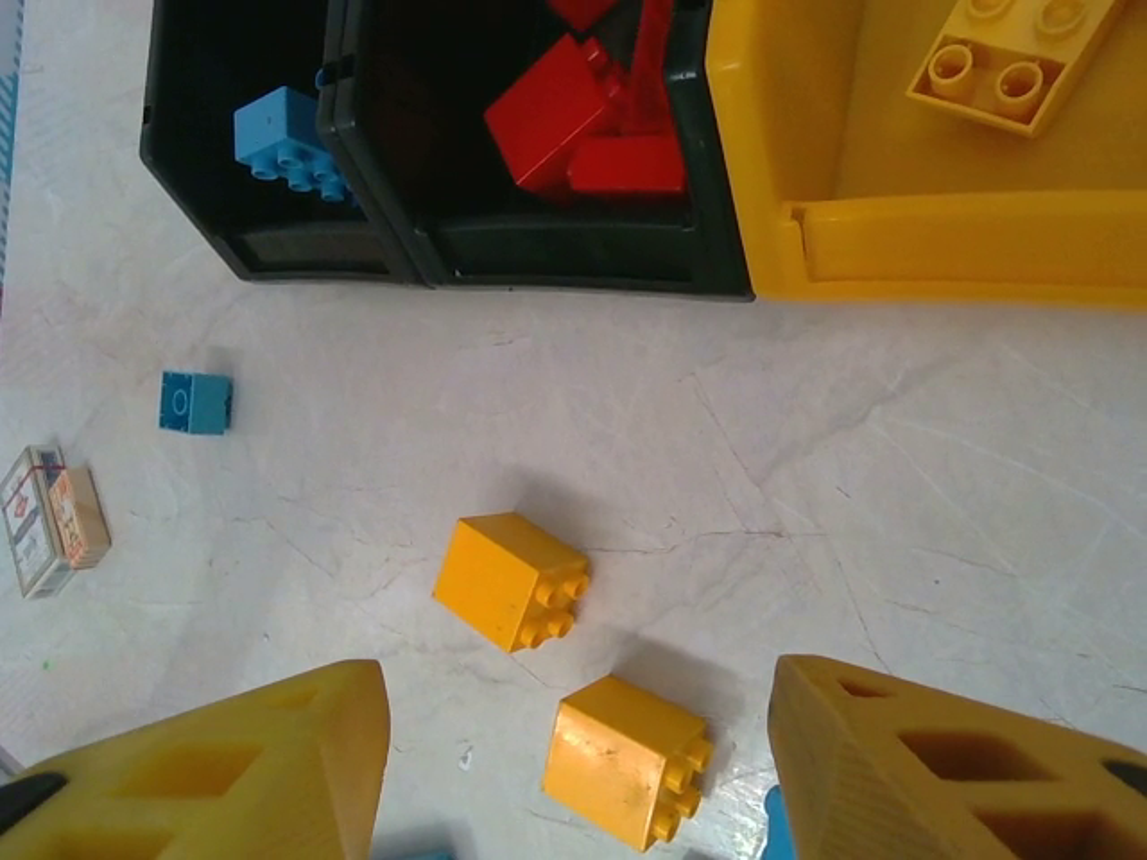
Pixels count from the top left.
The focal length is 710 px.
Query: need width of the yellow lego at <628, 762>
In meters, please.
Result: 0.051 m.
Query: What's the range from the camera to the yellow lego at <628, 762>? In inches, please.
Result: 8.1 in.
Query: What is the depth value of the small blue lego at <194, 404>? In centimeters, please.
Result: 35.8 cm.
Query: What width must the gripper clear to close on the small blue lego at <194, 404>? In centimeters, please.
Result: 3.7 cm.
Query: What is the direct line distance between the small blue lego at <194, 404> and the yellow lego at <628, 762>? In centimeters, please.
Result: 28.0 cm.
